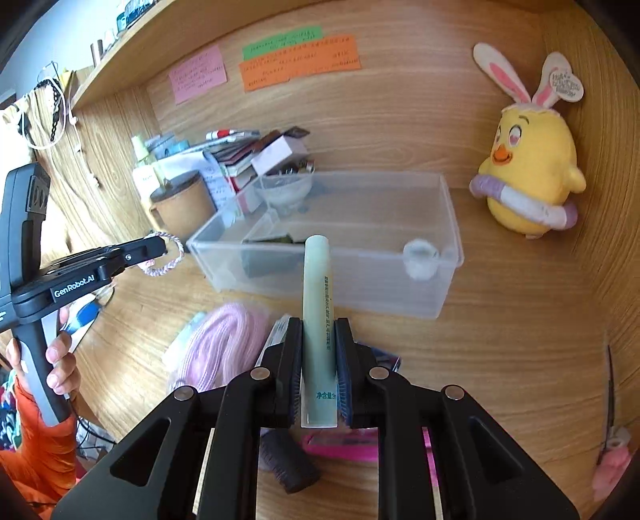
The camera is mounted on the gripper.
From where this photo was taken, how far away is the pale green tube at (319, 409)? No need to be exact.
9 cm
How much distance separates the camera from the yellow bunny-eared chick plush at (514, 157)? No need to be exact.
20 cm
